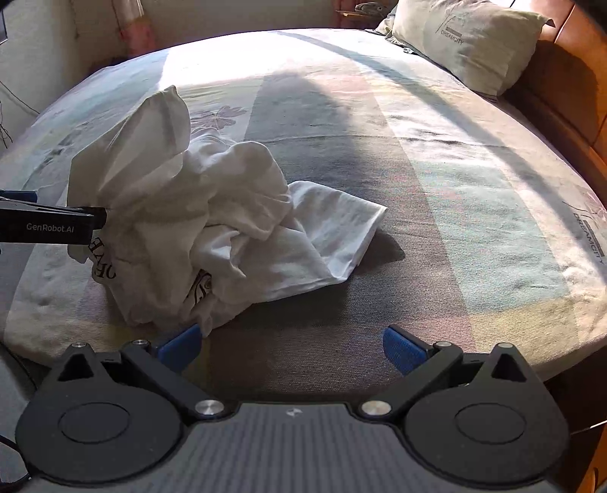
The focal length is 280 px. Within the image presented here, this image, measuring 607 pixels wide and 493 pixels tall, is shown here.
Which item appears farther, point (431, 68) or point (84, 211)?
point (431, 68)

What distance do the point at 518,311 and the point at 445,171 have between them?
222 millimetres

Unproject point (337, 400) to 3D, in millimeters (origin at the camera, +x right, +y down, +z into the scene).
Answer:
(34, 111, 202)

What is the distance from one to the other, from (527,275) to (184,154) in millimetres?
380

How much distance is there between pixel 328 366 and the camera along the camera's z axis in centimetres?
21.9

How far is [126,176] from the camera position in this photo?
18.8cm

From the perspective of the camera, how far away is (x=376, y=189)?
334 mm

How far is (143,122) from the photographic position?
0.177 m

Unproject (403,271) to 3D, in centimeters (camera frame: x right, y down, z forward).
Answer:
(10.8, 1.1, 26.5)

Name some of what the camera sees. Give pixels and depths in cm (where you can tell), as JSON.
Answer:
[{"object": "shirt", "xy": [104, 262], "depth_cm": 22.1}, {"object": "wooden headboard", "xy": [562, 99]}]

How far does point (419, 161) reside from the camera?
366 millimetres

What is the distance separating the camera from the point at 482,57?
0.484 m

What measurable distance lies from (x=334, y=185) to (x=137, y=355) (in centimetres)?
30.8

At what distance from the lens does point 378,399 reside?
0.198 feet

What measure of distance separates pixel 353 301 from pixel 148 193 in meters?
0.201

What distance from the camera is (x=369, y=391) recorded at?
0.205 m

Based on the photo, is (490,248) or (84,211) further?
(490,248)

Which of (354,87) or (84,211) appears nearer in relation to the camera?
(84,211)
